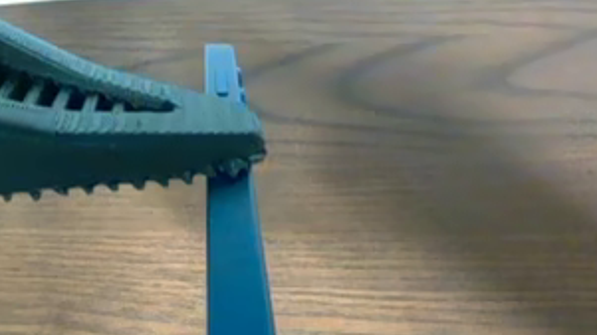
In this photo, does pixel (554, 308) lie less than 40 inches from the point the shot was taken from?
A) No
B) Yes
B)
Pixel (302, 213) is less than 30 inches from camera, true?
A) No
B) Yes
B)
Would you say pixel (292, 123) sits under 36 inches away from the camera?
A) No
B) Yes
B)
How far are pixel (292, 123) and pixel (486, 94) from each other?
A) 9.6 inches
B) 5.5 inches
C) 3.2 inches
B)
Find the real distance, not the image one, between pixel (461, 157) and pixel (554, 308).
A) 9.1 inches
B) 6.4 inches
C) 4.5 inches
C)
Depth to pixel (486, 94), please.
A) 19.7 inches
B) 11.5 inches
A)
